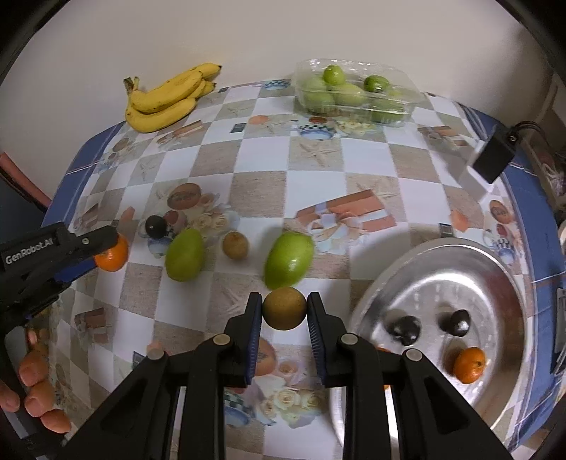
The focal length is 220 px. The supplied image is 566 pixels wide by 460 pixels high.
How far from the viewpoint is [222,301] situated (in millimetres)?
195

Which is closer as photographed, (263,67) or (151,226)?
(151,226)

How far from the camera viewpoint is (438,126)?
25.0 cm

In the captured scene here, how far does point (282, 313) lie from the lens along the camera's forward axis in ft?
0.363

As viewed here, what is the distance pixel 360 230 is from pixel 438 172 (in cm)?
15.2

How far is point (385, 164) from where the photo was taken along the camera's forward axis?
0.229 m

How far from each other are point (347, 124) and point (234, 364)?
0.307 m

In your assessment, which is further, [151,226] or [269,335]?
[151,226]

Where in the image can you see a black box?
[494, 156]

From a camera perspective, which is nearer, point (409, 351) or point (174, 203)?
point (409, 351)

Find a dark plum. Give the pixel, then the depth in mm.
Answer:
(156, 226), 217 mm

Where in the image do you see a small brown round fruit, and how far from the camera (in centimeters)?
[285, 309], 11.1 centimeters

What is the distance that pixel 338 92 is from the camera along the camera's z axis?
220mm

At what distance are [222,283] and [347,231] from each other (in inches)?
5.14

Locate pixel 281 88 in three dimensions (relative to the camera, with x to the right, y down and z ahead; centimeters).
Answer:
(-0.1, -28.3, 32.3)

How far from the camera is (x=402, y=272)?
0.518ft

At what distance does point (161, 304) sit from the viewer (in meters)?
0.200

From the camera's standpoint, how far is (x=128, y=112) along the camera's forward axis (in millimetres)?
300

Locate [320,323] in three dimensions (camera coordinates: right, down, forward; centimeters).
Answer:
(1.7, 3.6, 9.1)

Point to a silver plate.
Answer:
[495, 280]

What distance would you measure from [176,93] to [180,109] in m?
0.034
